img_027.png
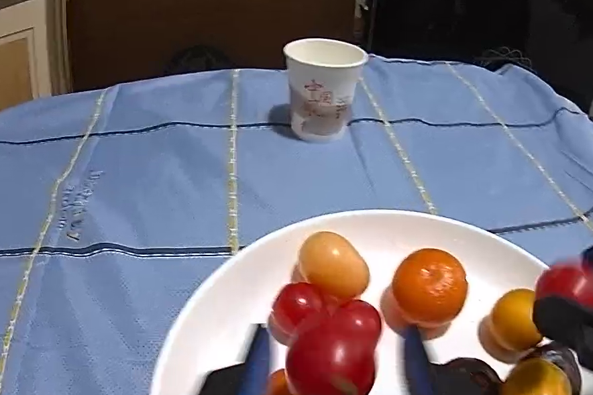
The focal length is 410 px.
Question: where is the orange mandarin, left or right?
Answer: Right

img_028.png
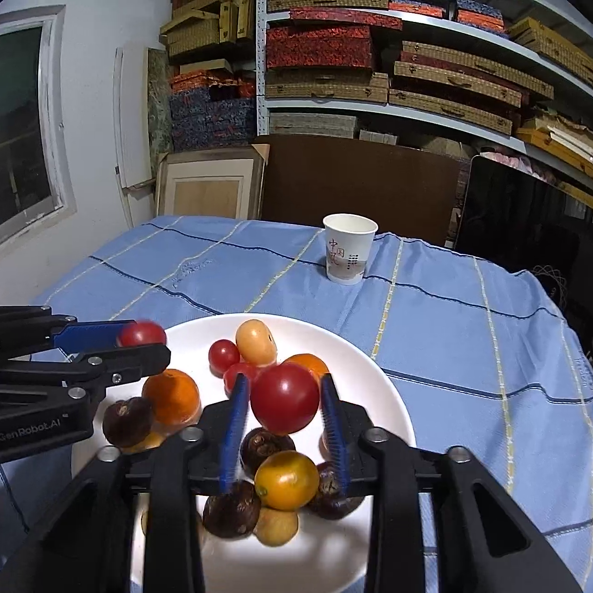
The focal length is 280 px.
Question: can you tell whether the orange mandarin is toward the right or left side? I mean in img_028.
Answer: Left

